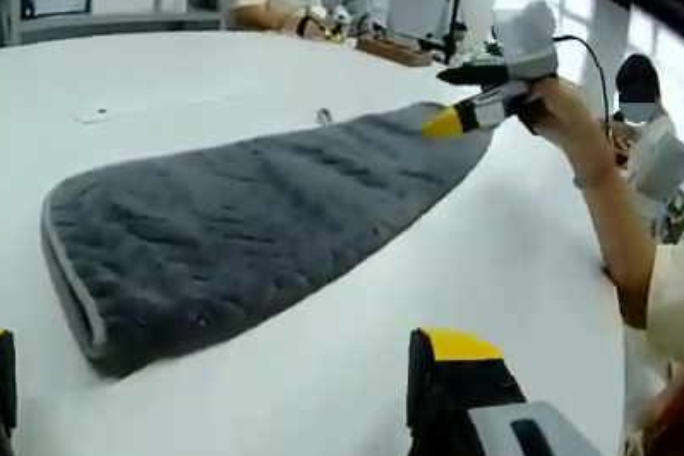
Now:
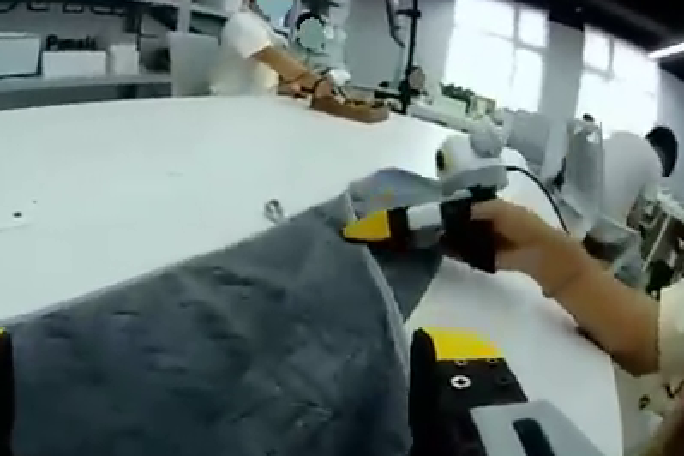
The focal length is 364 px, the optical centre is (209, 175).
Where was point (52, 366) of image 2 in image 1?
[152, 204]
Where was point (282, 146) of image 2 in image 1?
[330, 75]
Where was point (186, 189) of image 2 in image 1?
[247, 98]
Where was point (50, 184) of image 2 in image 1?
[126, 91]
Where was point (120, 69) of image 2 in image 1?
[168, 7]
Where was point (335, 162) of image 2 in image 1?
[378, 91]
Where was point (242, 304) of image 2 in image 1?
[303, 173]
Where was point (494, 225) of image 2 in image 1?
moved
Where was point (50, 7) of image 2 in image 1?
out of view
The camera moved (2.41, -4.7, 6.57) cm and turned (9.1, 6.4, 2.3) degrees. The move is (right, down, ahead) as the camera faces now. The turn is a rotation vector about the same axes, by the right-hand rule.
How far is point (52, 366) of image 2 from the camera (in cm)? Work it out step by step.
In image 1: (152, 204)
Lens distortion: too large to triangulate
Depth ≈ 17.1 cm
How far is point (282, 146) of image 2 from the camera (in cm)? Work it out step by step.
In image 1: (330, 75)
Lens distortion: too large to triangulate
Depth ≈ 74.6 cm
